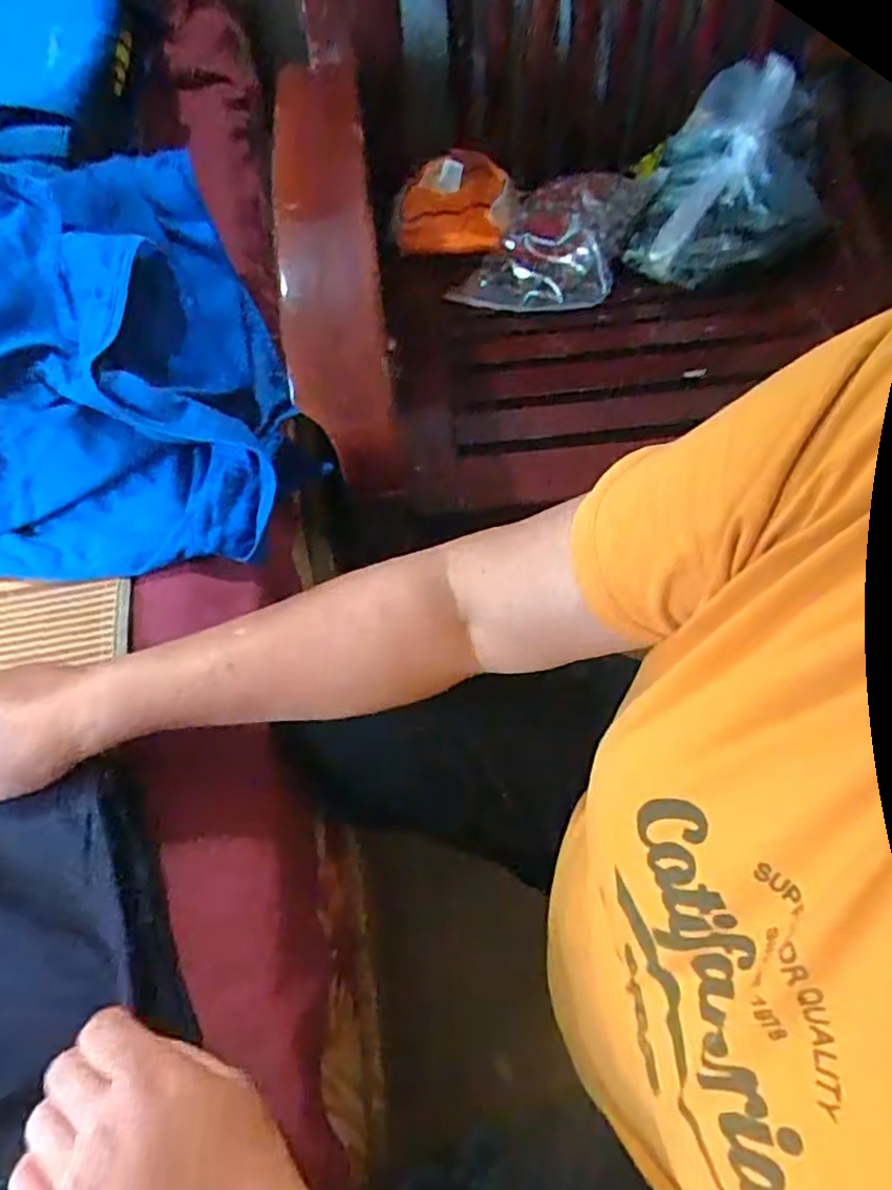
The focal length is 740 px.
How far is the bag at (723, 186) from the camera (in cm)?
78.0
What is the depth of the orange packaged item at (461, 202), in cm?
86.9
